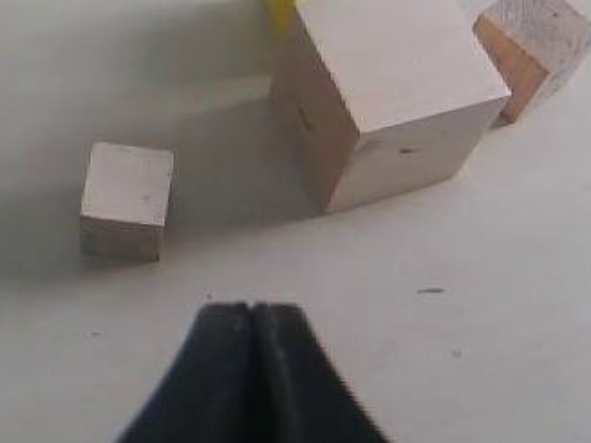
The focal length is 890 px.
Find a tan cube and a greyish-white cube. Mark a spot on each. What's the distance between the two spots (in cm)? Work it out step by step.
Tan cube: pixel (387, 93), depth ≈ 40.3 cm
Greyish-white cube: pixel (131, 178), depth ≈ 40.8 cm
Gap across the image ≈ 12.3 cm
Depth gap = 40.8 - 40.3 = 0.5 cm
Straight-line distance = √(gap across the image² + depth gap²) = √(12.3² + 0.5²) = 12.3 cm
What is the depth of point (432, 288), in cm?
44.1
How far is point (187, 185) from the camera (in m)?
0.45
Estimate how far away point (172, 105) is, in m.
0.48
